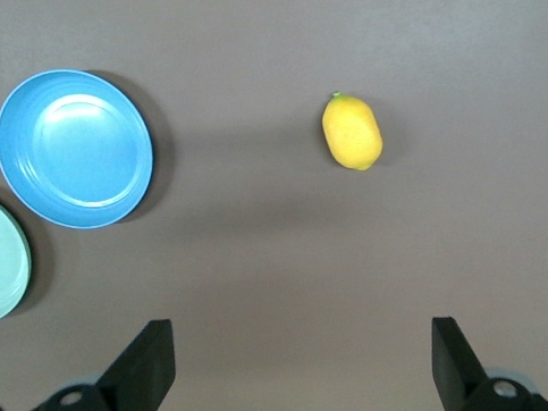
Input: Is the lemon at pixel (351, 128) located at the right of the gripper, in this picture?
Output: yes
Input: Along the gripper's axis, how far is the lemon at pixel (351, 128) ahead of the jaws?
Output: 31.6 centimeters from the fingertips.
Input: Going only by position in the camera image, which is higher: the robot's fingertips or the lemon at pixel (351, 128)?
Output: In the camera image, the lemon at pixel (351, 128) appears higher than the robot's fingertips.
